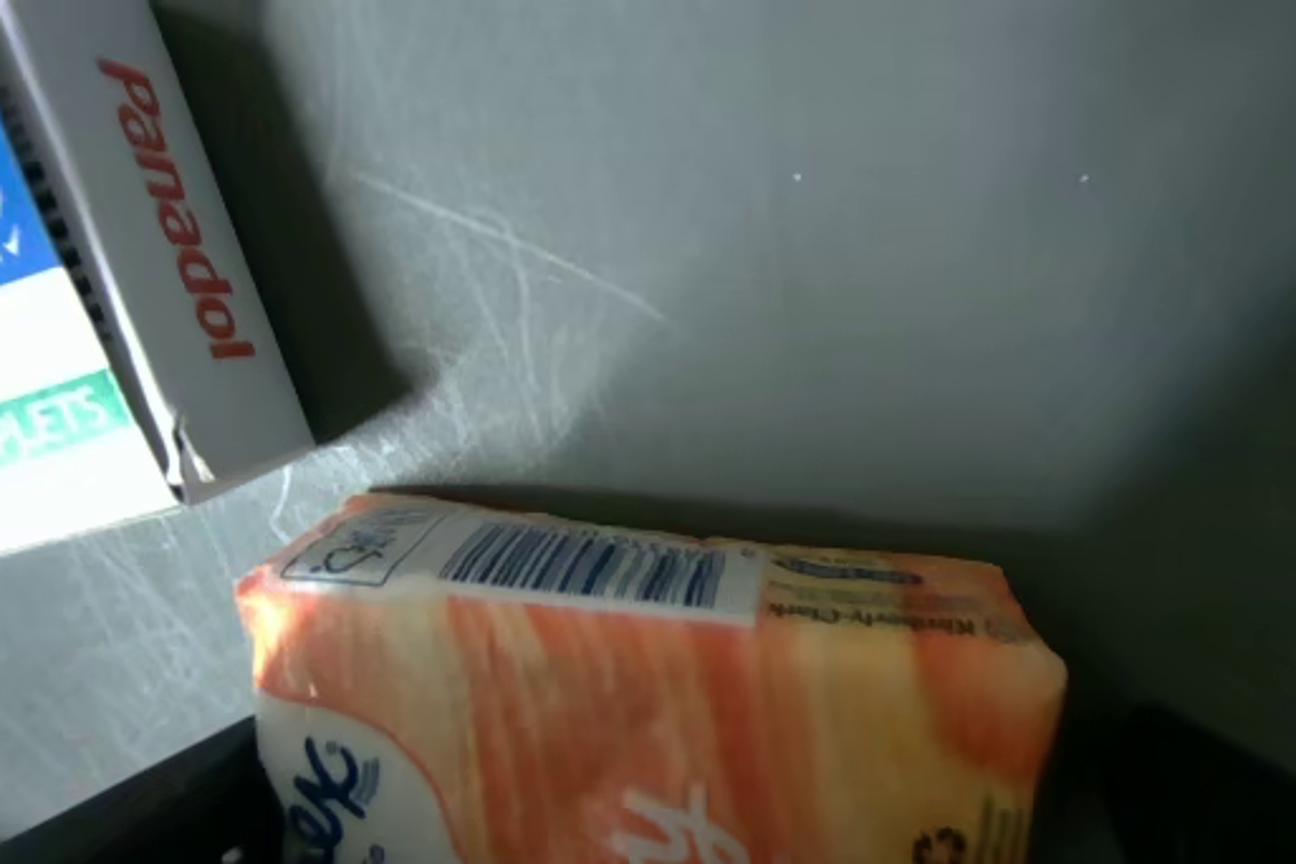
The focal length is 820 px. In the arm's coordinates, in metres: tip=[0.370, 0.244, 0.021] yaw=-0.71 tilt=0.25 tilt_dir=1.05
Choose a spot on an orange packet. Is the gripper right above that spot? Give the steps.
Orange packet: pixel (594, 716)
Going straight down, the gripper lands at: (708, 746)
Offset right in the picture ≈ -0.009 m
Offset up in the picture ≈ 0.016 m
Picture right, in the arm's axes = (cos(yaw), sin(yaw)) = (cos(-0.71), sin(-0.71)) = (0.758, -0.652)
Picture up, in the arm's axes = (-sin(yaw), cos(yaw)) = (0.652, 0.758)
Move = offset right · picture right + offset up · picture up = -0.009 · (0.758, -0.652) + 0.016 · (0.652, 0.758) = (0.004, 0.018) m
Goal = tip + move = (0.370, 0.244) + (0.004, 0.018) = (0.374, 0.262) m
Distance to move = √(0.004² + 0.018²) = 0.018 m
Lined up (within 0.02 m)? 0.018 < 0.02, so yes
